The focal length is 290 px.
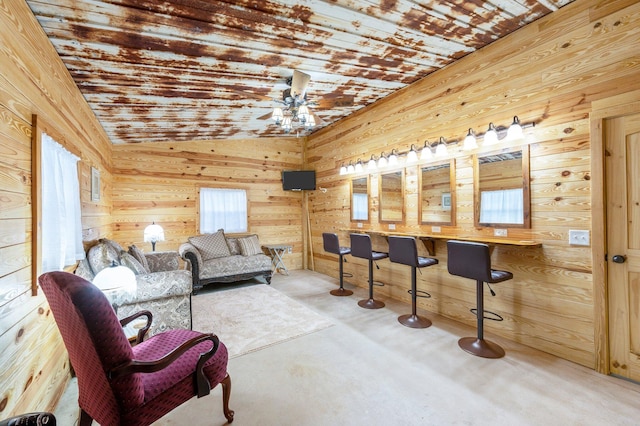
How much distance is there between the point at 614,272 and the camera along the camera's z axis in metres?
2.26

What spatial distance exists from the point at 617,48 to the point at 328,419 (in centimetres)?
340

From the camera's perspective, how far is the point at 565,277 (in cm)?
252

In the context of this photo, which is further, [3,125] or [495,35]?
[495,35]

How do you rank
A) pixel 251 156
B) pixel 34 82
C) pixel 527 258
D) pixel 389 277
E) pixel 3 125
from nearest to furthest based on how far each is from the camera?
pixel 3 125 → pixel 34 82 → pixel 527 258 → pixel 389 277 → pixel 251 156

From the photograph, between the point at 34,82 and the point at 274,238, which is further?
the point at 274,238

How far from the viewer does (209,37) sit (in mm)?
2309

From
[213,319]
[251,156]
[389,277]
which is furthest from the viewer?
[251,156]

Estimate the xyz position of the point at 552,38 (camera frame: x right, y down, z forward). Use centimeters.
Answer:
(206, -154, 257)

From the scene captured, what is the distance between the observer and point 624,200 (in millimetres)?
2211

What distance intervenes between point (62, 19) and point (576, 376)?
14.6 ft

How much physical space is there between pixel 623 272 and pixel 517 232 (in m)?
0.77

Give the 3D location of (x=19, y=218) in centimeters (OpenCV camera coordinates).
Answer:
(-155, 3, 149)

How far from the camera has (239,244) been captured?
5539 millimetres

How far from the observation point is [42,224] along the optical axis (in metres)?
1.72

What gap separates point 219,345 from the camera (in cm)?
182

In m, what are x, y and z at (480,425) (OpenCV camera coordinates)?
(0.97, 1.29, 1.76)

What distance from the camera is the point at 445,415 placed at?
1.84 meters

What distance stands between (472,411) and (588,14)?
3.17 meters

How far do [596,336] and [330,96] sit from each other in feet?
12.1

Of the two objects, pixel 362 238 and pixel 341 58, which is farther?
pixel 362 238

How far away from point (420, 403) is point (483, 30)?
326cm

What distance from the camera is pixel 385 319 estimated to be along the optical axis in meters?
3.45
